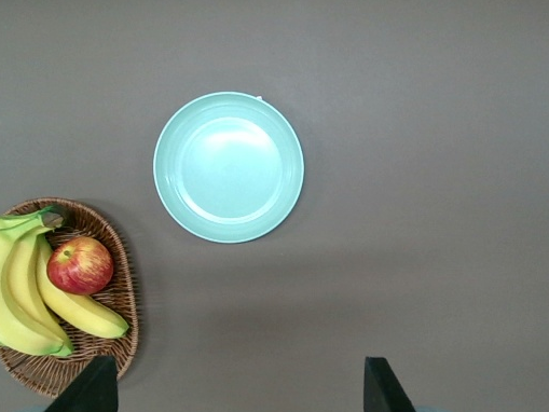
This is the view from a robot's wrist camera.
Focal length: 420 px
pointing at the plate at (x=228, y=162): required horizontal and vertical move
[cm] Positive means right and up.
[-4.5, +8.8]
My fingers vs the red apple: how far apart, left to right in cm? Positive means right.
-22.5
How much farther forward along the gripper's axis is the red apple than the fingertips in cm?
35.9
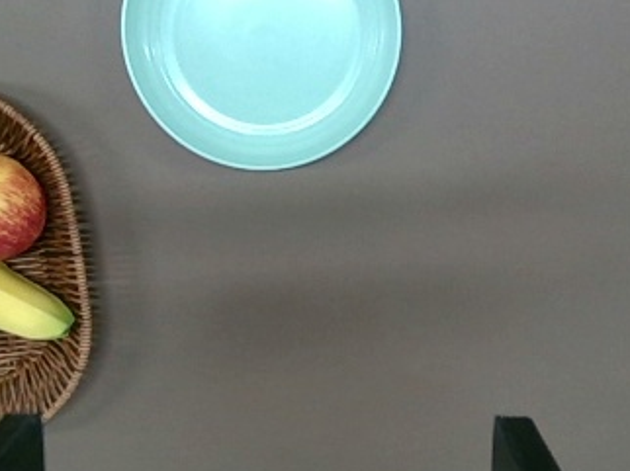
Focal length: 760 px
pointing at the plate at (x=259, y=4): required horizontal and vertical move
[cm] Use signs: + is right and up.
[-3.4, +13.0]
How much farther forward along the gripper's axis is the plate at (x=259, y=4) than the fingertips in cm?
39.8
